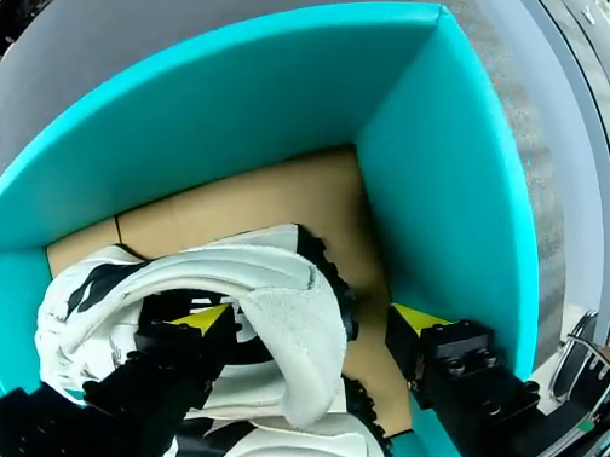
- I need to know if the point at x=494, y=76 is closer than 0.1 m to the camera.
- no
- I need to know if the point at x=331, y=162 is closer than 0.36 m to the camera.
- yes
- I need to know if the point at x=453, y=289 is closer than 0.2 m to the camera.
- yes
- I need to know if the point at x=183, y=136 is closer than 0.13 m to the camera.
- yes
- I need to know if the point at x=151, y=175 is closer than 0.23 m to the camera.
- yes
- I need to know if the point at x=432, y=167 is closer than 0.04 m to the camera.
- no
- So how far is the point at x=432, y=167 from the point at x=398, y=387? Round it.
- around 0.20 m
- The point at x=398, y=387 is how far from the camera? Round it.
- around 0.19 m
